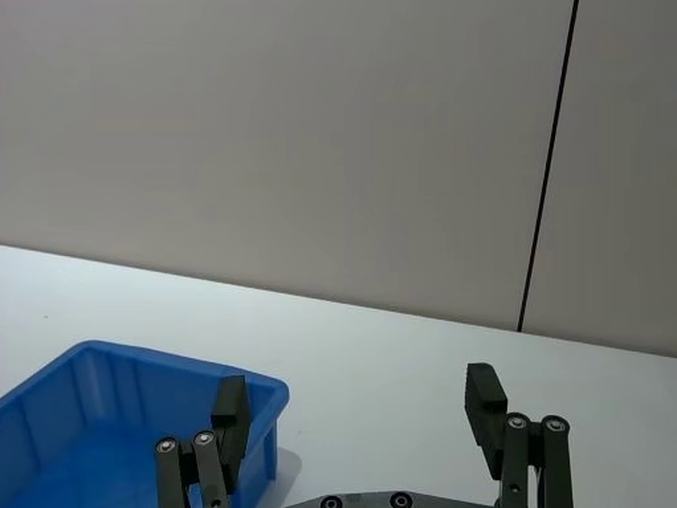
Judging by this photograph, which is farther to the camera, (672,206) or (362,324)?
(362,324)

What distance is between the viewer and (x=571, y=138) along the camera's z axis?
18.54 inches

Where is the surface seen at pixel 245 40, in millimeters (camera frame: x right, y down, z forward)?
(-94, -216, 526)

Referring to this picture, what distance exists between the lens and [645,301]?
506 millimetres

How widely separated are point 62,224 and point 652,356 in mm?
714

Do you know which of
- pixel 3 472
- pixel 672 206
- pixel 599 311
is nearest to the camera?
pixel 3 472

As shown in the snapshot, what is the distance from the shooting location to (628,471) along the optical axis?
38.1cm

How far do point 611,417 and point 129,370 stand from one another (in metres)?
0.393

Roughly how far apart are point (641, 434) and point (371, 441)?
21.8 cm

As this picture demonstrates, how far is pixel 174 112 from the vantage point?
57.7 cm

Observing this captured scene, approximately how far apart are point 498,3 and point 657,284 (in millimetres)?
302

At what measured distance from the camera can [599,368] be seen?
1.621 ft

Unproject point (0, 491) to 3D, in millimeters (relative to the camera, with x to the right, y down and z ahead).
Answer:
(-219, 154, 338)

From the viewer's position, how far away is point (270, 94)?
53.9 cm

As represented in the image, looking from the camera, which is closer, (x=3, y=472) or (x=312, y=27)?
(x=3, y=472)

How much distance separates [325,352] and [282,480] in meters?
0.162

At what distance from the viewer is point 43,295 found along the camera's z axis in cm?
61.0

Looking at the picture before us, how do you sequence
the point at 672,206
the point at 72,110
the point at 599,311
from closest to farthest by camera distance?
the point at 672,206 → the point at 599,311 → the point at 72,110

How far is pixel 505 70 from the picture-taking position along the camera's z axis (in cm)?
46.7

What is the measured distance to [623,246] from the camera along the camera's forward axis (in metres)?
0.492

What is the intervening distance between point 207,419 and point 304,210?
265 mm

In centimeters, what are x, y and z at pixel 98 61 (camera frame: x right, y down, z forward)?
(-26.7, -21.4, 57.8)

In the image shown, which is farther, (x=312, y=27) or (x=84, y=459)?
(x=312, y=27)
